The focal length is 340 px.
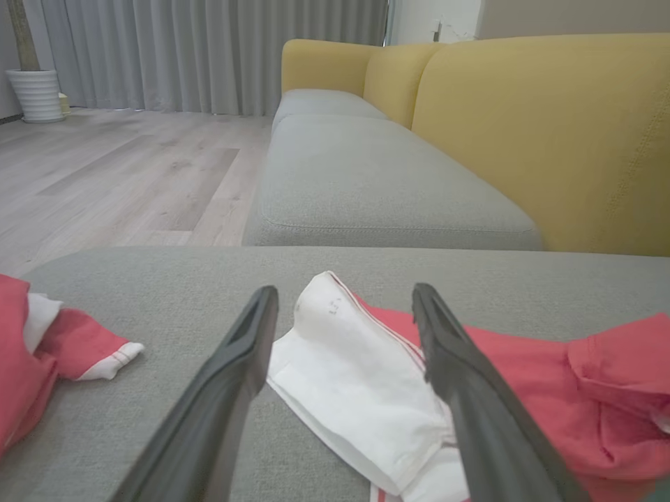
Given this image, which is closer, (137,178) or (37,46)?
(137,178)

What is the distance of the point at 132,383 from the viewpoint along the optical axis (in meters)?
0.228

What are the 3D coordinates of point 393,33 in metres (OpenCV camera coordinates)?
(0.514, -1.893, 2.998)

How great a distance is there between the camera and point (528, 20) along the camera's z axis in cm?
123.8

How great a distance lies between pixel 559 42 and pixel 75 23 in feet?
12.895

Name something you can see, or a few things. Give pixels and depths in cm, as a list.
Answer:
- pale wood floor (71, 182): 158.4 cm
- white ribbed pot (39, 93): 257.4 cm

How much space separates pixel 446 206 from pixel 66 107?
3.563m

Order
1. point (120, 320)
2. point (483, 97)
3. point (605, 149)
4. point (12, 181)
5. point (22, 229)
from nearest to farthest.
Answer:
point (120, 320), point (605, 149), point (483, 97), point (22, 229), point (12, 181)

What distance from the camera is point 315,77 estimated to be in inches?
102.55

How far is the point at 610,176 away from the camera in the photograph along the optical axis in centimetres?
56.2

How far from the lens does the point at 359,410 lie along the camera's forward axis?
200 millimetres

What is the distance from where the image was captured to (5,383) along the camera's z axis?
0.566 ft

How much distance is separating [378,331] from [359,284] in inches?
4.79

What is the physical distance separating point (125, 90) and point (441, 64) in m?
3.281

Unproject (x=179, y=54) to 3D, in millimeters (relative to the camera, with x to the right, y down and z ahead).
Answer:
(-1439, -1831, 3216)

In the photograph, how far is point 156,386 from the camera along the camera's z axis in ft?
0.742

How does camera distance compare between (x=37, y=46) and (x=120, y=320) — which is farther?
(x=37, y=46)

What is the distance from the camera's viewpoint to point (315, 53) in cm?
253.5
